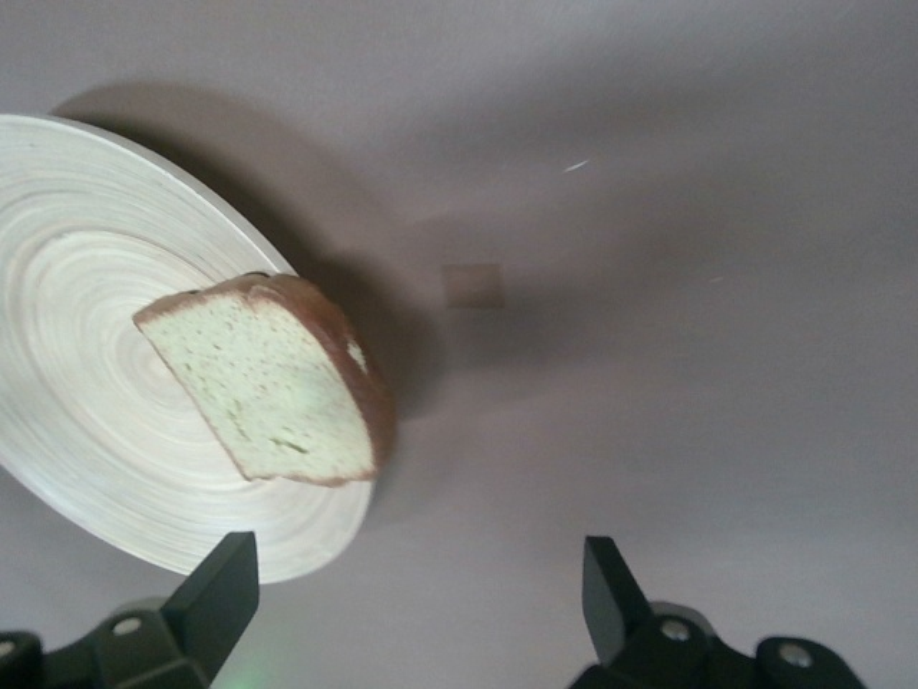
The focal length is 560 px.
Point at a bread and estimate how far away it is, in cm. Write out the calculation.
Location: (266, 355)
Endpoints: (216, 286), (353, 479)
Apparent size = √((353 − 216)² + (479 − 286)²) = 237 px
True size ≈ 10.7 cm
Distance = focal length × true size / apparent size = 560 × 10.7 / 237 = 25.3 cm
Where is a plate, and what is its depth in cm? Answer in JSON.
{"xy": [109, 230], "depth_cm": 28.8}
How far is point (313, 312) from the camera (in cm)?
22.1
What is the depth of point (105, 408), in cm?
36.5
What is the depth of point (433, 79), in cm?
22.5
